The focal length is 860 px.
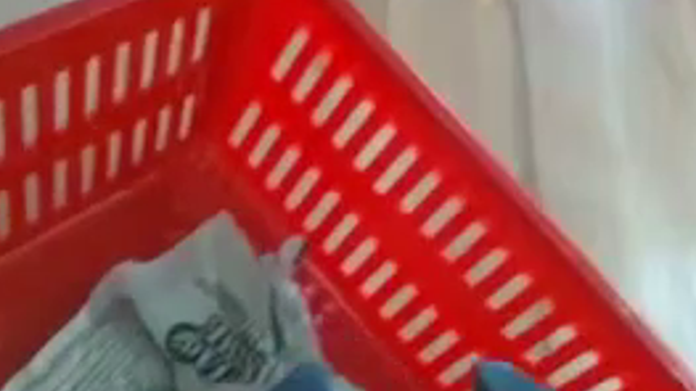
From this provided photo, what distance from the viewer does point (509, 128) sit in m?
0.266

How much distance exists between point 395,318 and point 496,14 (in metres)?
0.133

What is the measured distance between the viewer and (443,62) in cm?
27.0

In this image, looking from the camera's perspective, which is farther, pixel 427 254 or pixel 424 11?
pixel 424 11

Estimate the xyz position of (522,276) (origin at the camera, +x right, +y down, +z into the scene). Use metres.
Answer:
(0.036, 0.017, 0.180)

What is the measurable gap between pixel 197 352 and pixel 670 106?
0.208 m

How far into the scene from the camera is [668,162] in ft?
0.947

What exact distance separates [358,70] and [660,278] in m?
0.131

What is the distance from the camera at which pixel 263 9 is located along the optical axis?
18.8 centimetres

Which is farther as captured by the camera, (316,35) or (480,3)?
(480,3)

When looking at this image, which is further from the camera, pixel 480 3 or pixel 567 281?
pixel 480 3

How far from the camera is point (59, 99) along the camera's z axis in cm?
16.2

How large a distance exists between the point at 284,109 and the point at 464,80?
3.52 inches

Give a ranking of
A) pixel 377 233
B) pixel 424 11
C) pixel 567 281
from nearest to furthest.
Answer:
pixel 567 281, pixel 377 233, pixel 424 11

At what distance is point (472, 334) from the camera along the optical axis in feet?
0.622

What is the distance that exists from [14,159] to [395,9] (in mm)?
145

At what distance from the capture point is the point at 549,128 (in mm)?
274

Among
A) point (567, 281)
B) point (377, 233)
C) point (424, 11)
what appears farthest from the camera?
point (424, 11)

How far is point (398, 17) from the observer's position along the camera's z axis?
272 mm

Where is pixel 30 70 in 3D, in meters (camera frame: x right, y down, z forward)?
(-0.055, -0.022, 0.150)

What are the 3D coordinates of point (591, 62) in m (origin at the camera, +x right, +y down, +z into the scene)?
(0.083, -0.045, 0.300)

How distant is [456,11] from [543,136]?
50 mm

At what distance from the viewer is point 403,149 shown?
0.182m
